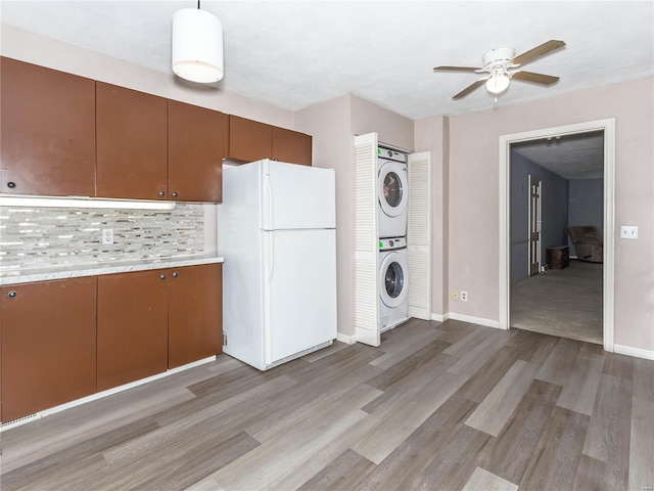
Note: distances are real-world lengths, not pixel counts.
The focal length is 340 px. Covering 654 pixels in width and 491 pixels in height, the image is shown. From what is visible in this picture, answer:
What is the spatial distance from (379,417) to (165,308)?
1750 mm

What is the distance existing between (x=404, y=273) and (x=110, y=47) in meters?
3.39

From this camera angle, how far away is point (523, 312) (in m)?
4.48

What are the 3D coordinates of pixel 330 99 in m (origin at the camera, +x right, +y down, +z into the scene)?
(0.04, -1.49, 3.48)

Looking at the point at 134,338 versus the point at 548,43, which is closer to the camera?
the point at 548,43

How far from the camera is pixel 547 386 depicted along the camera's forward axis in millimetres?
2508

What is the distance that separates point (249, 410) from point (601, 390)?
249cm

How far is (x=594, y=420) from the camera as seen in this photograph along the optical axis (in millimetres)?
2068

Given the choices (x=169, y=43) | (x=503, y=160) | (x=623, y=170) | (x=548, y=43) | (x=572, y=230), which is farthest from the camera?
(x=572, y=230)

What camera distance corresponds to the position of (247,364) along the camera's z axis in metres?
2.91

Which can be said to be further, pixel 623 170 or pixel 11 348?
pixel 623 170

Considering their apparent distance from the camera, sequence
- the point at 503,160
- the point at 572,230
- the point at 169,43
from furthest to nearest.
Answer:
1. the point at 572,230
2. the point at 503,160
3. the point at 169,43

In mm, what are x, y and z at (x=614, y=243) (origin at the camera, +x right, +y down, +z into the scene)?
(2641, -14, 3117)

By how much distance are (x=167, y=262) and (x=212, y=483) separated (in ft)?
5.27

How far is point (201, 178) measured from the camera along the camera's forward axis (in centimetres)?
283

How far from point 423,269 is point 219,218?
248 cm

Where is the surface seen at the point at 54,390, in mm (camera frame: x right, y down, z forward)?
(-1709, 908, 2131)

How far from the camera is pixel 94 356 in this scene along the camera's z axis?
228 cm

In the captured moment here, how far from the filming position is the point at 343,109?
3371 mm

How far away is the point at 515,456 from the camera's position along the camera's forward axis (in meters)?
1.78

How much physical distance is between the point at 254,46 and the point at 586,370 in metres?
3.59

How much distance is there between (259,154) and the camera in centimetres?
326

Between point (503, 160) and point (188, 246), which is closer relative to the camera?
point (188, 246)
